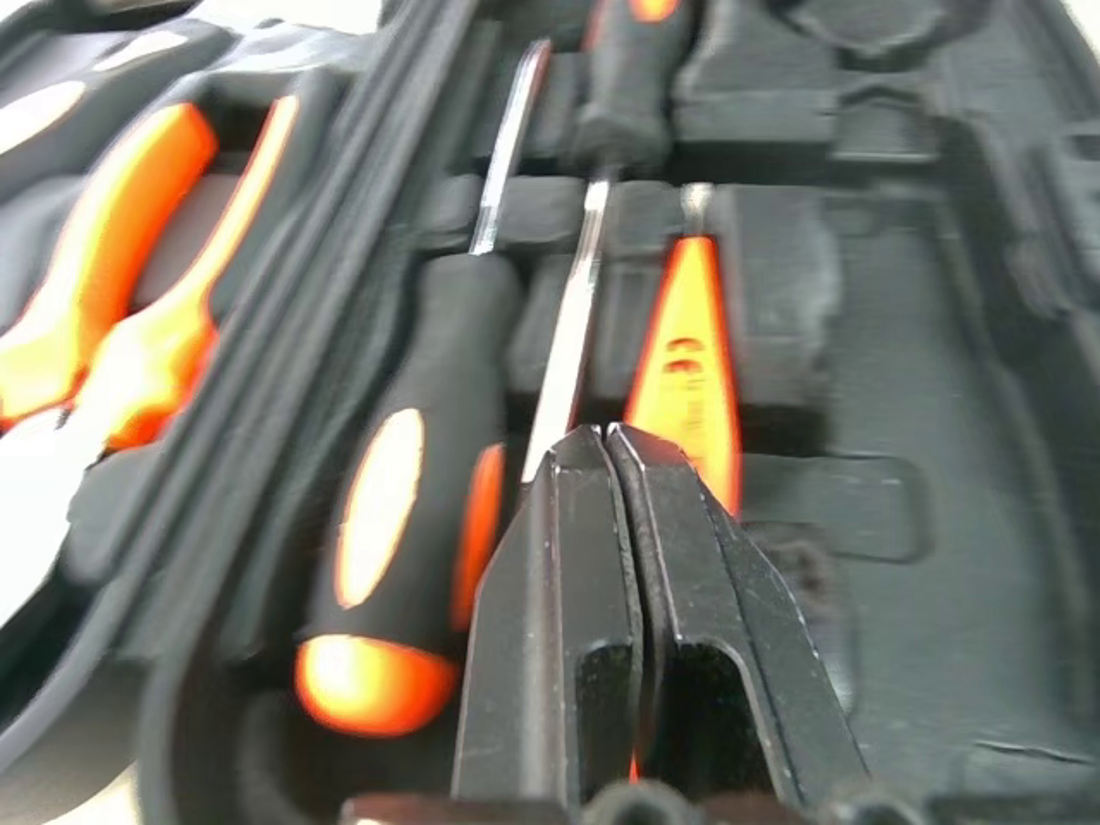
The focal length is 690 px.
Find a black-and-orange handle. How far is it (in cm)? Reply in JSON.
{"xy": [415, 531], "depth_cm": 9.5}
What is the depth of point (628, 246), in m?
0.13
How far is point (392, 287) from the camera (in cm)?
12.7
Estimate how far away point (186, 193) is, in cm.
15.7
